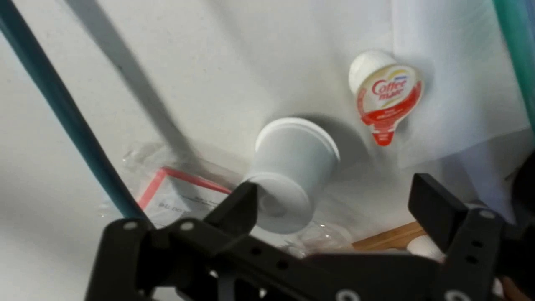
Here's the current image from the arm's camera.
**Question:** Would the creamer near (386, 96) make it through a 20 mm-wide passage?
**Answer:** No.

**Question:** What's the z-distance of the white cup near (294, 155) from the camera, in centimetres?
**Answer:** 15.6 cm, roughly.

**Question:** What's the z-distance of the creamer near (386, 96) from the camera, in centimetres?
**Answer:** Approximately 15.2 cm.

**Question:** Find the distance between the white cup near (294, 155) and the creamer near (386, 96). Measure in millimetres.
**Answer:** Roughly 54 mm in a straight line.

